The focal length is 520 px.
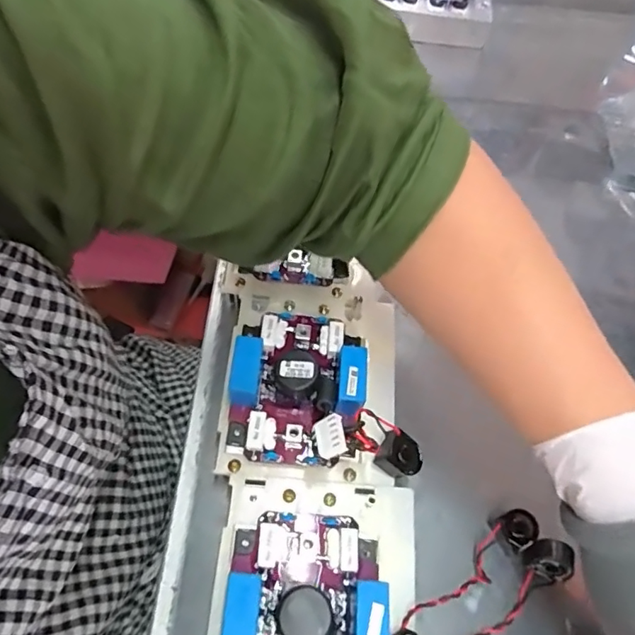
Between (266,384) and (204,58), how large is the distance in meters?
0.19

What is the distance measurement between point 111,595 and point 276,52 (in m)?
0.30

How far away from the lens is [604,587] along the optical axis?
0.747ft

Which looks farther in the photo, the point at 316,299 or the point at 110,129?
the point at 316,299

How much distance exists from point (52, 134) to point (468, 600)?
12.92 inches

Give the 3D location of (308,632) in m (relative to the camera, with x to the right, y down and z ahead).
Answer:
(-0.004, 0.152, 0.246)

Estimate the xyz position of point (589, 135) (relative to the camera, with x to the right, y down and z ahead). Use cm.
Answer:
(27.1, -18.1, 51.9)

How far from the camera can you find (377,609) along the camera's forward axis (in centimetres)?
25.2

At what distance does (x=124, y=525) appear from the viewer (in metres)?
0.32

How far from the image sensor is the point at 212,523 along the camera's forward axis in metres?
0.33

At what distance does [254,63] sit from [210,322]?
0.22 meters

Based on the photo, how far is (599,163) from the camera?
499 mm

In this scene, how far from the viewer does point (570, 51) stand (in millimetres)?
565

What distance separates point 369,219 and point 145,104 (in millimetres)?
107

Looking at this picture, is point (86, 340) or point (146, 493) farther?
point (146, 493)

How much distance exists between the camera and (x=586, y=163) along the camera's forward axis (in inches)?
19.79

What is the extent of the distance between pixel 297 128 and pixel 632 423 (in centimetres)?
18.9

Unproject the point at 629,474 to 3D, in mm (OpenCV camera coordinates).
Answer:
(132, 67, 217)

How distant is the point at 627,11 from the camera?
606 millimetres

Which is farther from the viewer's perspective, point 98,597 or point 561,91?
point 561,91

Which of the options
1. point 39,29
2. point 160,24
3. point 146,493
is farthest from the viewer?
point 146,493

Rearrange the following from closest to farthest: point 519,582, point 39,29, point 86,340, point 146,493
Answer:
1. point 39,29
2. point 86,340
3. point 519,582
4. point 146,493

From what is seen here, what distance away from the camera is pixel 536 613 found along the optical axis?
0.31 metres
